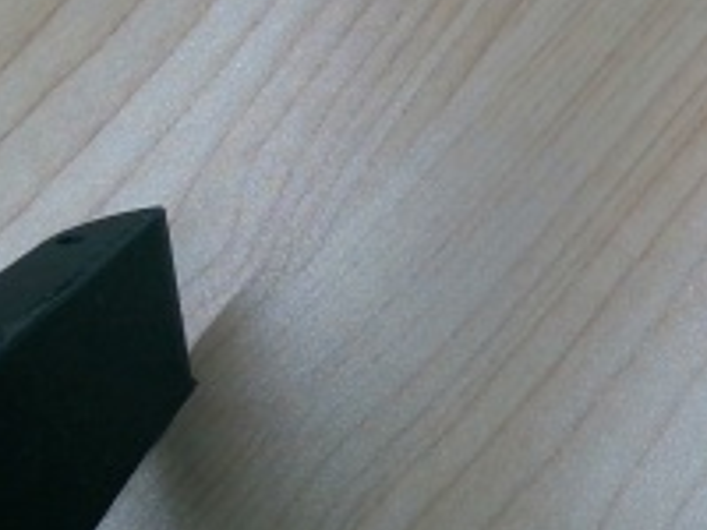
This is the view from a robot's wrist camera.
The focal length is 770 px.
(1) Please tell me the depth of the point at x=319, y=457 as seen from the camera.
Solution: Approximately 97 mm
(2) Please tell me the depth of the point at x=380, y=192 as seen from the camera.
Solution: Approximately 109 mm
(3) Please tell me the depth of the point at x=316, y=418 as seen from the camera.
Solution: Approximately 99 mm
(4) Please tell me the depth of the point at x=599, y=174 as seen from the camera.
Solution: Approximately 105 mm
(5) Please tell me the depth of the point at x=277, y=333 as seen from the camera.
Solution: Approximately 104 mm
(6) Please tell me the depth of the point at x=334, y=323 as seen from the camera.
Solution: Approximately 103 mm
